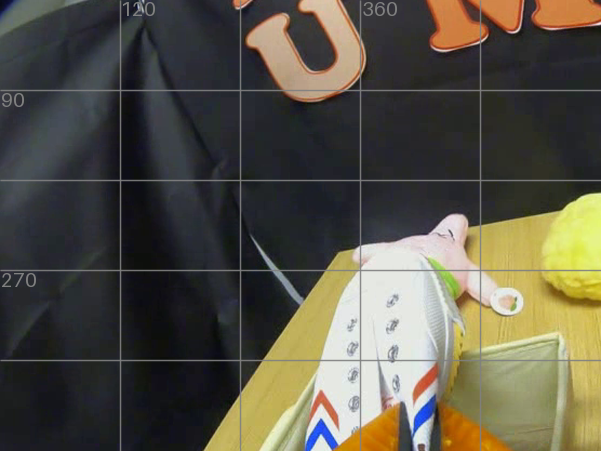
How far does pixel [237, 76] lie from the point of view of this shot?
33.2 in
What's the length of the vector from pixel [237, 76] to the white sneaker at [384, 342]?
34.6 in
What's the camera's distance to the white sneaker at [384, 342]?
6.1 in
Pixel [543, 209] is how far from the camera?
24.1 in
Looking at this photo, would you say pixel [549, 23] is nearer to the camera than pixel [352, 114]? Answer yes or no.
yes
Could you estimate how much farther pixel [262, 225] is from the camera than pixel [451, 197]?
12.7 in
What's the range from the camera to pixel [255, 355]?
38.1 in
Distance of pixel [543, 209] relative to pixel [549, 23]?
17.8 in
